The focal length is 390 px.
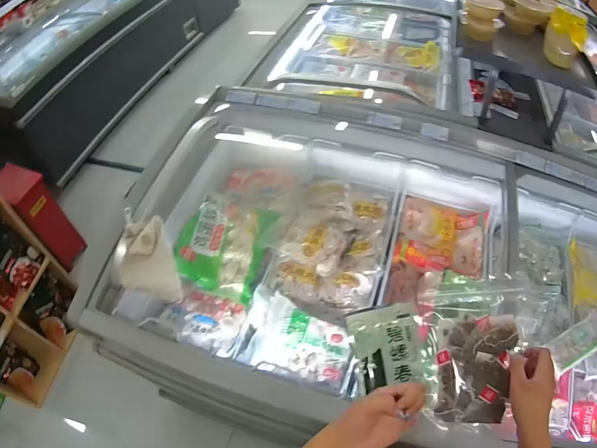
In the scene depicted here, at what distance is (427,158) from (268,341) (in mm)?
640

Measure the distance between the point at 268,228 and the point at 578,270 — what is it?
2.967ft

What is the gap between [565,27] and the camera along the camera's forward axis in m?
0.68

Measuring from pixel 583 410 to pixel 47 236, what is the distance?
2065 millimetres

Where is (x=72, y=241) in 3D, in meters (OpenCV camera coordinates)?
(-1.145, 0.074, 1.726)

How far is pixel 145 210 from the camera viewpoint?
0.84 metres

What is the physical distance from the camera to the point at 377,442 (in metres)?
0.39

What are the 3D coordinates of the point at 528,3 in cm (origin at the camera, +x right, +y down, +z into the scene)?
(67.0, -64.9, 84.5)

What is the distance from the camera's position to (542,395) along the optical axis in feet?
1.19

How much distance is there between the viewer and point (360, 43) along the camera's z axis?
69.42 inches

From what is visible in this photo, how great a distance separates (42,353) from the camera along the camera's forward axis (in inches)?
58.20

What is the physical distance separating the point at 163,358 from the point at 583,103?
6.551 ft

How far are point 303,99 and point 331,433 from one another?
92.9 centimetres

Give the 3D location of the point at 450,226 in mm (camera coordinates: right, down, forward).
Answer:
(433, 3, 1047)

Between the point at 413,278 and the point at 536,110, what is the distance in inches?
27.61

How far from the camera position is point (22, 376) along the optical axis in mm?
1377

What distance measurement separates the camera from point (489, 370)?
1.445 feet

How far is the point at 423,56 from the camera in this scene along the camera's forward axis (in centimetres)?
167.6

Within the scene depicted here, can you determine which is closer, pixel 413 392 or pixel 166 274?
pixel 413 392
